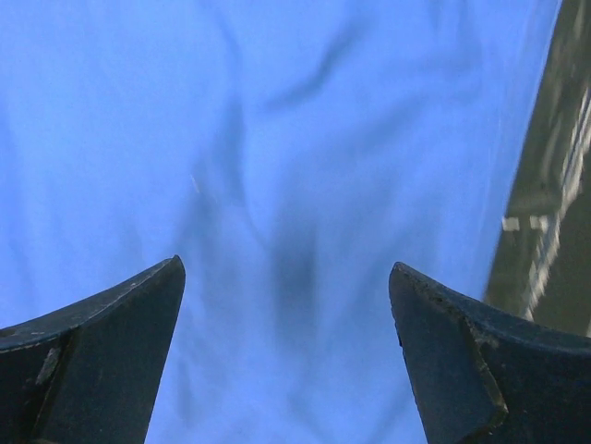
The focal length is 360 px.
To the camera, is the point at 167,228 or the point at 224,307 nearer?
the point at 167,228

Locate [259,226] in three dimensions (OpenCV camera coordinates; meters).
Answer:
(-0.018, 0.001, 0.227)

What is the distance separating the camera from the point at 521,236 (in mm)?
249

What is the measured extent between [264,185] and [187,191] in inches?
1.80

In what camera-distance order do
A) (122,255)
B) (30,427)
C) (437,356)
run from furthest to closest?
(122,255), (437,356), (30,427)

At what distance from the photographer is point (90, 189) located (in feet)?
0.692

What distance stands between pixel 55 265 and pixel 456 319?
9.07 inches

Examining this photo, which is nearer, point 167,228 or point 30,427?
point 30,427

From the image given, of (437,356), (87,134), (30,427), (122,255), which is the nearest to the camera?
(30,427)

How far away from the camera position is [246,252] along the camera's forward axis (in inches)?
9.10

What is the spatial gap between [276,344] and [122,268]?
0.115 m

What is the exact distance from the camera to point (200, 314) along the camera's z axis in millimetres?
242

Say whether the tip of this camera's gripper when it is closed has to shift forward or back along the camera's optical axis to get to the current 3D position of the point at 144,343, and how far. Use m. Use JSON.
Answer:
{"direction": "back", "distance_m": 0.040}

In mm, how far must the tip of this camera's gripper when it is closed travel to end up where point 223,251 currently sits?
89

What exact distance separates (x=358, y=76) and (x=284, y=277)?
5.15 inches

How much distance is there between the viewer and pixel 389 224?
23.4 centimetres

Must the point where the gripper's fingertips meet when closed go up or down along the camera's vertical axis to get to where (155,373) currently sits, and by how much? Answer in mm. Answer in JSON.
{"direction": "down", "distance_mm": 30}

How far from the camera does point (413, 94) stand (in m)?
0.210

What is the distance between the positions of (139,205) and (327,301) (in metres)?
0.135

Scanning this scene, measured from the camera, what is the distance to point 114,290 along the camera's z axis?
0.351 ft

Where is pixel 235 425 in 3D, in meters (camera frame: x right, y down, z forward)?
(-0.040, 0.152, 0.272)

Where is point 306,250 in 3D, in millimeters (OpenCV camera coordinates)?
(11, 17, 234)

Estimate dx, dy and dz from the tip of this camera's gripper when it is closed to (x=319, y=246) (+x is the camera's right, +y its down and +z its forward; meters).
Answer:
(0.022, -0.005, 0.085)

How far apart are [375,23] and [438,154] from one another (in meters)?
0.084

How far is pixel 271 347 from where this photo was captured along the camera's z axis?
254mm

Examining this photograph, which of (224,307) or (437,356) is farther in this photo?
(224,307)

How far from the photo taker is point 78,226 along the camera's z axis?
0.217m
